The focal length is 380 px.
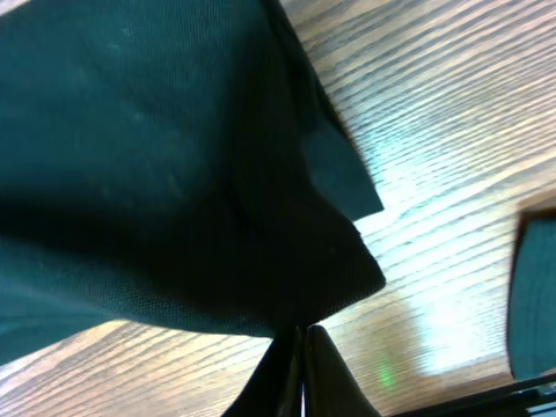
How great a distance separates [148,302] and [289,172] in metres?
0.098

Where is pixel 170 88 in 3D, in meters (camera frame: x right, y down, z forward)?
(-0.043, -0.048, 0.153)

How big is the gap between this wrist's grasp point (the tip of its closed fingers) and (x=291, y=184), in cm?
9.3

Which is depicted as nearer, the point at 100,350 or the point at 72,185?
the point at 72,185

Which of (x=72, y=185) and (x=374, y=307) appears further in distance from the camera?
(x=374, y=307)

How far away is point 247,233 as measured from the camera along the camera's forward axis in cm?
18.8

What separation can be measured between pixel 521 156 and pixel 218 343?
0.693 feet

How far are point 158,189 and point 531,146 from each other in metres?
0.177

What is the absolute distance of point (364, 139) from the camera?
168mm

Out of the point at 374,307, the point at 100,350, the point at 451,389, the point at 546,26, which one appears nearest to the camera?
the point at 546,26

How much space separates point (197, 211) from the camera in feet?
0.618

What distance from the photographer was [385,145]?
6.65 inches

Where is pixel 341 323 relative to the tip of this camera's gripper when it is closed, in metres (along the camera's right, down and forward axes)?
(0.036, 0.041, 0.148)

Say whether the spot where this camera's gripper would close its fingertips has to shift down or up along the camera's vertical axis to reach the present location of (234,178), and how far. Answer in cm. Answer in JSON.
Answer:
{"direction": "up", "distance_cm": 4.8}

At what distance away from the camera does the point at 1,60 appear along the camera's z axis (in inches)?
5.77

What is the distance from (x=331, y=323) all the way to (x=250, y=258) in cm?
8.8

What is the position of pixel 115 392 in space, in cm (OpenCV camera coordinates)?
(-12.3, 14.0, 29.3)

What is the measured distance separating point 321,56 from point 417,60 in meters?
0.039

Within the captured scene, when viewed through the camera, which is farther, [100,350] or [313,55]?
[100,350]

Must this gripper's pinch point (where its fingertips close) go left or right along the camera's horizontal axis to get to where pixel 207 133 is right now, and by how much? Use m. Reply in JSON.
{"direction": "left", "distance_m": 0.036}

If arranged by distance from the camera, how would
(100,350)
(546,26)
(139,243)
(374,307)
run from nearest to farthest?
(546,26), (139,243), (374,307), (100,350)

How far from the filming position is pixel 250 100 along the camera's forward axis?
0.510ft

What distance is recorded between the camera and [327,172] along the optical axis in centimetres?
17.4

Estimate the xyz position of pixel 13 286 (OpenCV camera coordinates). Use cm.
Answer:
(-13.5, 4.0, 20.0)

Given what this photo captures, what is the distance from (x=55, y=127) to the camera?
0.165 m

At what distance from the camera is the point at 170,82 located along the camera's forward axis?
0.151 metres

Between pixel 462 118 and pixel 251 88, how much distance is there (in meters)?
0.093
